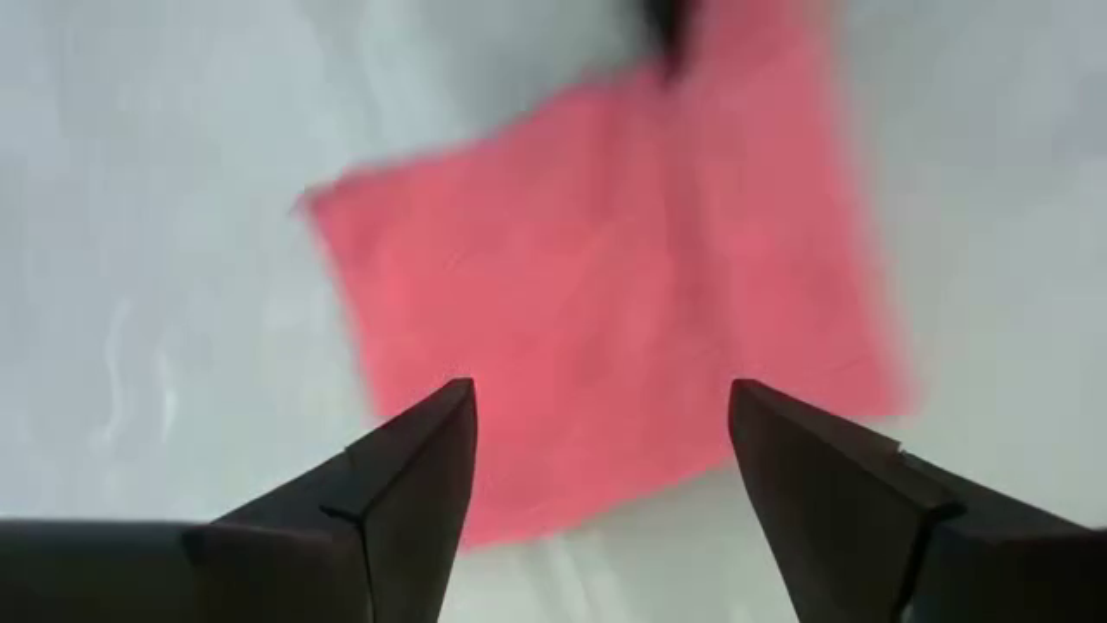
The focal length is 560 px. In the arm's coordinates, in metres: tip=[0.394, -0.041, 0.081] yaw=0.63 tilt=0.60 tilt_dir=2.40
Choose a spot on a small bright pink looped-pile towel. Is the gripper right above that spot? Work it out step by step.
Small bright pink looped-pile towel: pixel (606, 262)
Where the gripper would land: (622, 431)
Offset right in the image ≈ -0.005 m
Offset up in the image ≈ 0.057 m
Image right, in the arm's axes = (cos(yaw), sin(yaw)) = (cos(0.63), sin(0.63)) = (0.808, 0.589)
Image up, in the arm's axes = (-sin(yaw), cos(yaw)) = (-0.589, 0.808)
Move = offset right × image right + offset up × image up = -0.005 × (0.808, 0.589) + 0.057 × (-0.589, 0.808) = (-0.038, 0.043) m
Goal = tip + move = (0.394, -0.041) + (-0.038, 0.043) = (0.356, 0.002) m
Length of the move = √((-0.038)² + 0.043²) = 0.057 m
Lined up (within 0.02 m)? 0.057 ≥ 0.02, so no
